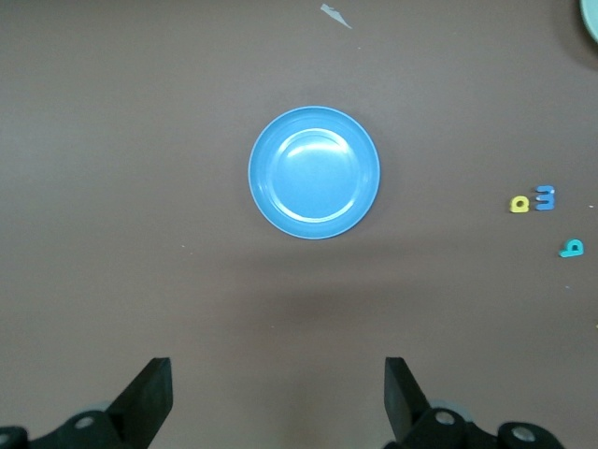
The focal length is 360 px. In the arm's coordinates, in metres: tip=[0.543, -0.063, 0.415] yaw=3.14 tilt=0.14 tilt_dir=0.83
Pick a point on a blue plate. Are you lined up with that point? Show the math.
Blue plate: at (314, 164)
Where the gripper would land: (320, 217)
Gap right in the image ≈ -0.007 m
Gap up in the image ≈ 0.082 m
Image right, in the arm's axes = (cos(yaw), sin(yaw)) = (cos(3.14), sin(3.14)) = (-1.000, 0.002)
Image up, in the arm's axes = (-sin(yaw), cos(yaw)) = (-0.002, -1.000)
Move = gap right * image right + gap up * image up = -0.007 * (-1.000, 0.002) + 0.082 * (-0.002, -1.000) = (0.007, -0.082) m
Goal = tip + move = (0.543, -0.063) + (0.007, -0.082) = (0.550, -0.145) m
Distance to move = sqrt(0.007^2 + (-0.082)^2) = 0.082 m
Lined up (within 0.02 m)? 0.082 >= 0.02, so no
